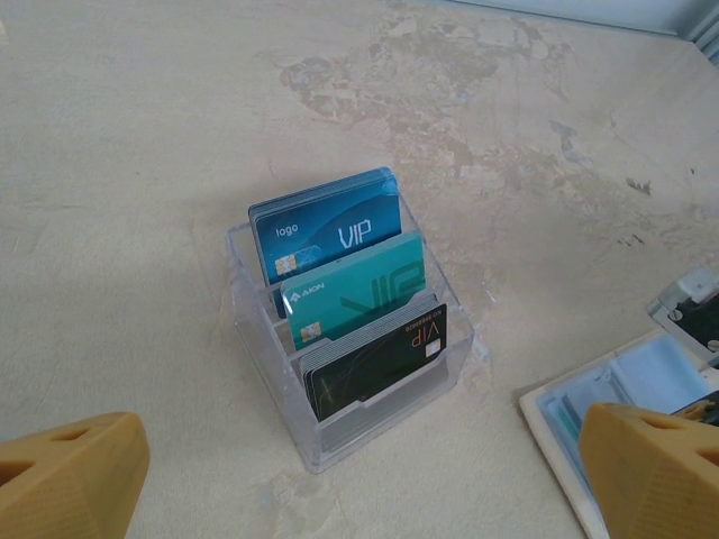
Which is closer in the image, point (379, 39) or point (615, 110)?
point (379, 39)

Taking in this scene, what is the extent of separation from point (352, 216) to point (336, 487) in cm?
14.2

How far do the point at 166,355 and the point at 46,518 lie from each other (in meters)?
0.177

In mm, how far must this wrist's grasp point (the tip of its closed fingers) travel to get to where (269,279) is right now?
134

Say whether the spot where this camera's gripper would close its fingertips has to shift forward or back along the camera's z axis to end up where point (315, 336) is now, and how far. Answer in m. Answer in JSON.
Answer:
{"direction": "forward", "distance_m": 0.128}

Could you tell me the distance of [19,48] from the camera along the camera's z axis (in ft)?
1.011

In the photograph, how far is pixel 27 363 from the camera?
0.215 m

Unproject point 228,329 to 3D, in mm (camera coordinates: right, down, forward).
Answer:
(-73, 36, 251)

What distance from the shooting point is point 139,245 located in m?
0.261

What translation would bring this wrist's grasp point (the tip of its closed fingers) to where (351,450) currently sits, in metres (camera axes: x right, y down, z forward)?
(-0.003, 0.066, 0.143)

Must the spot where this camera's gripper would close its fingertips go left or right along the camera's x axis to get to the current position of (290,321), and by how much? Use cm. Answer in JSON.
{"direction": "left", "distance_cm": 3.2}

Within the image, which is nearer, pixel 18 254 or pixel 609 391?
pixel 18 254

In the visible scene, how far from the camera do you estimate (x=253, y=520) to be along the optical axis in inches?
8.22

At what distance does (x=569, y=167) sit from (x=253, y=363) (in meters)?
0.347

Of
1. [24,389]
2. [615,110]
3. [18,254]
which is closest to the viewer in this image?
[24,389]

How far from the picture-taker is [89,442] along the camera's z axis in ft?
0.251

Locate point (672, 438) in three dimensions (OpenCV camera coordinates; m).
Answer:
(0.053, 0.029, 0.073)

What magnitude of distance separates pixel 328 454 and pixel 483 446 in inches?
3.78

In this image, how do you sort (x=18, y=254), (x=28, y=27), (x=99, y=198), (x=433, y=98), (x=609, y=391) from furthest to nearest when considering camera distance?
(x=433, y=98)
(x=28, y=27)
(x=609, y=391)
(x=99, y=198)
(x=18, y=254)

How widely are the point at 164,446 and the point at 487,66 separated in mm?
459

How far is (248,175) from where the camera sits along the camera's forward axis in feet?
1.013

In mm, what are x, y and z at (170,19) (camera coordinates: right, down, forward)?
(-156, -209, 366)

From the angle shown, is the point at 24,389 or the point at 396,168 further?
the point at 396,168

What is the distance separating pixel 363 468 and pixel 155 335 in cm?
13.4

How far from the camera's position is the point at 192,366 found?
235 millimetres

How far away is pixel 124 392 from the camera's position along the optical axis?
22.0 cm

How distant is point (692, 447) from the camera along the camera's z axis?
0.229 feet
